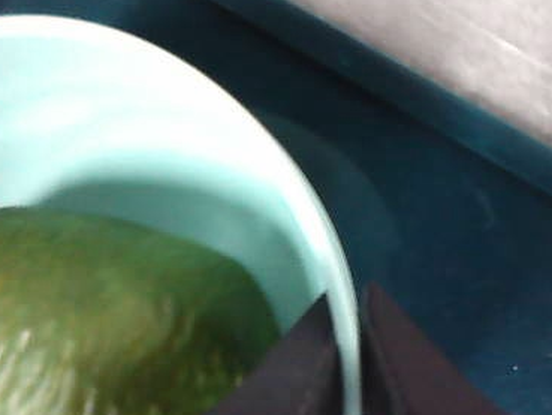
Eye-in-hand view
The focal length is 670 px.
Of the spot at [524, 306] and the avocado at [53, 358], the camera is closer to the avocado at [53, 358].
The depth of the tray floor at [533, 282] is 15.7 cm.
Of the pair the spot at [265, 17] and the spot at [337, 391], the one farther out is the spot at [265, 17].
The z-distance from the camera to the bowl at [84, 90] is 14.0 cm.
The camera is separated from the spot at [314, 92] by 16.8 cm.
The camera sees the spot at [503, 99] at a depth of 15.9 cm.
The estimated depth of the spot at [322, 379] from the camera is 9.3 cm.
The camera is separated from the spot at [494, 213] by 15.9 cm.
